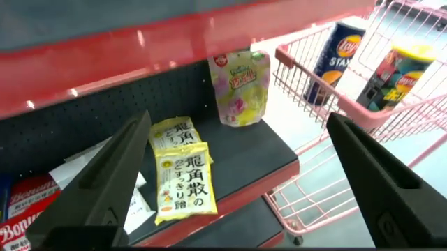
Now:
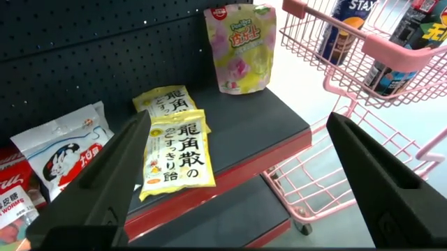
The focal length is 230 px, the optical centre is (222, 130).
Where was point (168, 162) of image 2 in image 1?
[178, 192]
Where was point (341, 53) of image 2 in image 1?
[324, 97]
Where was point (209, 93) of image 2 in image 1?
[211, 125]
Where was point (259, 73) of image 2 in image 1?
[255, 108]
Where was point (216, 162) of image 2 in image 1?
[218, 190]
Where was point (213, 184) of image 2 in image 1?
[215, 211]
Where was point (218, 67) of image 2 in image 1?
[219, 104]
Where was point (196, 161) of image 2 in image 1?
[201, 191]
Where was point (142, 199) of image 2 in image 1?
[157, 224]
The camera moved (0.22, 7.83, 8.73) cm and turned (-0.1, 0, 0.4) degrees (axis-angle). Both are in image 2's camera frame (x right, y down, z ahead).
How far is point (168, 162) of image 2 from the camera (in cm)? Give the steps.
Match in image 1: (178, 192)
Lens distortion: small
Without the rotation = (178, 192) rotated by (0.1, 0, -0.4) degrees = (178, 192)
Disparity in y = 192 - 162 = 30 px
Pixels from centre = 192 - 130 = 62 px
Depth = (focal length × move down - pixels from centre × move ahead) / disparity = (230 × 7.83 - 62 × 8.73) / 30 = (1800.9 - 541.26) / 30 = 1259.64 / 30 = 42.0 cm
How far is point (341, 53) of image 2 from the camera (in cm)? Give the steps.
Match in image 1: (324, 97)
Lens distortion: small
Without the rotation = (324, 97) rotated by (0.1, 0, -0.4) degrees = (324, 96)
Disparity in y = 96 - 53 = 43 px
Pixels from centre = 96 - 130 = -34 px
Depth = (focal length × move down - pixels from centre × move ahead) / disparity = (230 × 7.83 - (-34) × 8.73) / 43 = (1800.9 - (-296.82)) / 43 = 2097.72 / 43 = 48.8 cm
